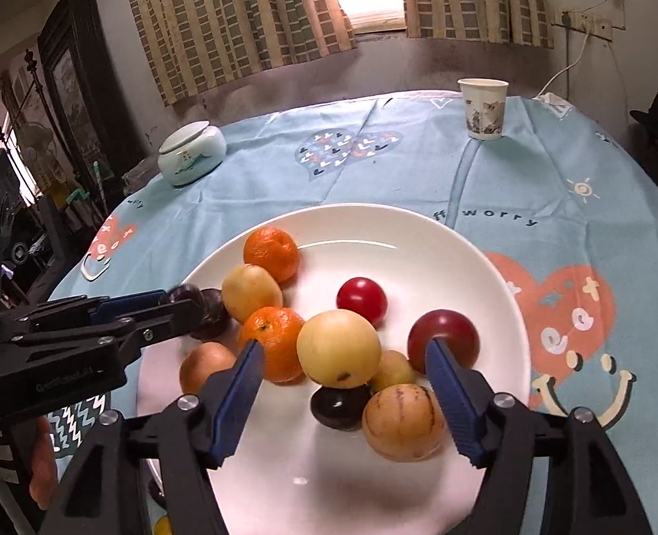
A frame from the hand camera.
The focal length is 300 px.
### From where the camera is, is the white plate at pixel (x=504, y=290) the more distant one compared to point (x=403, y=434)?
Yes

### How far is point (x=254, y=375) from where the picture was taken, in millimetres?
104 mm

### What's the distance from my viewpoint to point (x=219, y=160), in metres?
0.495 m

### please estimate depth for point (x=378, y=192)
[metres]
0.306 m

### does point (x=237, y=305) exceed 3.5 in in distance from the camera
Yes

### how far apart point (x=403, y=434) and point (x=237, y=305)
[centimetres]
13.3 cm

